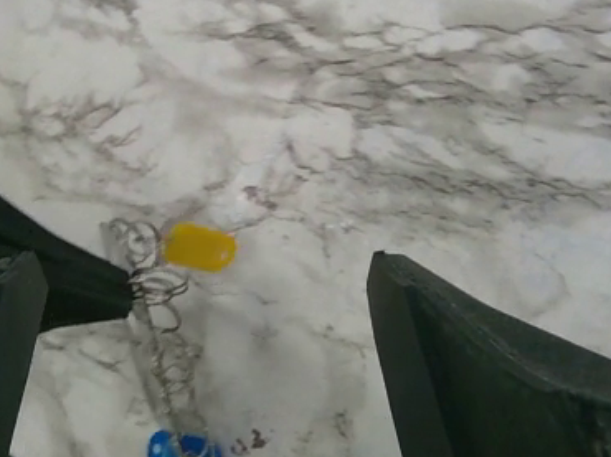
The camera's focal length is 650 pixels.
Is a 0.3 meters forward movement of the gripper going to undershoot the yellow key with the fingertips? no
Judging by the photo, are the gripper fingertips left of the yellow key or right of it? right
